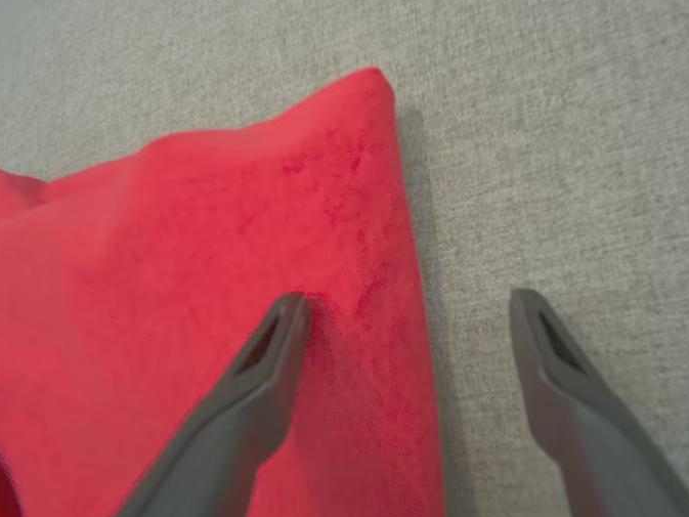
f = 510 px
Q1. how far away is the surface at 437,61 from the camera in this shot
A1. The camera is 134 mm from the surface at 437,61.

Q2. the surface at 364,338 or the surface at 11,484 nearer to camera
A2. Should be the surface at 364,338.

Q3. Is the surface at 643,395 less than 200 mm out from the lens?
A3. yes

